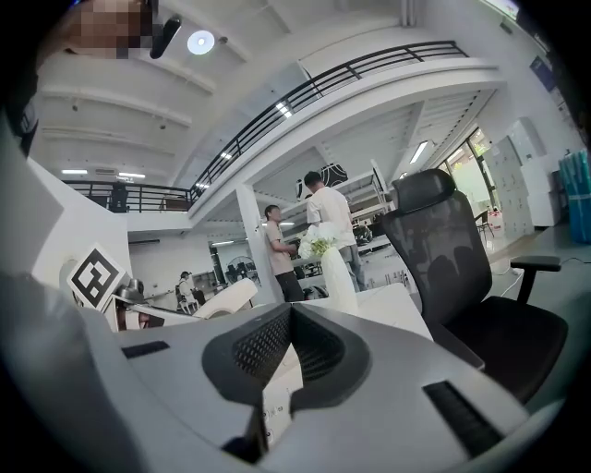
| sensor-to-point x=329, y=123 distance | 5.0 feet |
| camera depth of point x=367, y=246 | 5.1 feet |
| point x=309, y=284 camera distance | 7.1 feet |
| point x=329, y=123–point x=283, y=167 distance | 4.6 feet |
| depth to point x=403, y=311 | 0.8 feet |
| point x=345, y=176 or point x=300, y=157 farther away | point x=300, y=157 |
